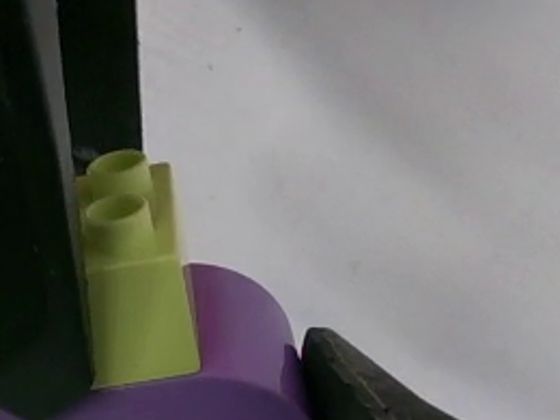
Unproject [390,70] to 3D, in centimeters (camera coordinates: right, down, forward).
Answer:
(3.5, -4.5, 28.6)

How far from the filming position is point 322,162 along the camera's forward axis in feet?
0.952

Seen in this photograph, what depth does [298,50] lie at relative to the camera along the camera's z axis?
28.6 centimetres

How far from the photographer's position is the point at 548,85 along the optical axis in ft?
0.940

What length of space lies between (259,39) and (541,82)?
0.091 m

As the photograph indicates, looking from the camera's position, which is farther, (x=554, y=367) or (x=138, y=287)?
(x=554, y=367)

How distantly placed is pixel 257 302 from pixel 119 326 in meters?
0.034

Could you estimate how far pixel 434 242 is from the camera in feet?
0.962

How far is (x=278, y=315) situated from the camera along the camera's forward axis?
0.478 ft

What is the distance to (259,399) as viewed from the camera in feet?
0.400

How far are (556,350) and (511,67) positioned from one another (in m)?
0.095

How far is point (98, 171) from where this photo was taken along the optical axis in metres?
0.125

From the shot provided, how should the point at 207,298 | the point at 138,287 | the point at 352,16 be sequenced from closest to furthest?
the point at 138,287, the point at 207,298, the point at 352,16

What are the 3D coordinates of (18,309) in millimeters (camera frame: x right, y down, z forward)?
(-31, 12, 98)

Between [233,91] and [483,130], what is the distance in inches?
3.24

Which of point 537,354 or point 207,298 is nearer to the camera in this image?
point 207,298

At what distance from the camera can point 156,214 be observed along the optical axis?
12.2 cm

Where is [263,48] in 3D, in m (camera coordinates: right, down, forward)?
(-0.006, -0.054, 0.286)

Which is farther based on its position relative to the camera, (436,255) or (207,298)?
(436,255)

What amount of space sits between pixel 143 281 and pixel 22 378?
0.020m

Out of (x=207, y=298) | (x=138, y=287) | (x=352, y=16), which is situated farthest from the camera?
(x=352, y=16)

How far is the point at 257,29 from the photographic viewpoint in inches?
11.21

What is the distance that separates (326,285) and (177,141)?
2.80 inches
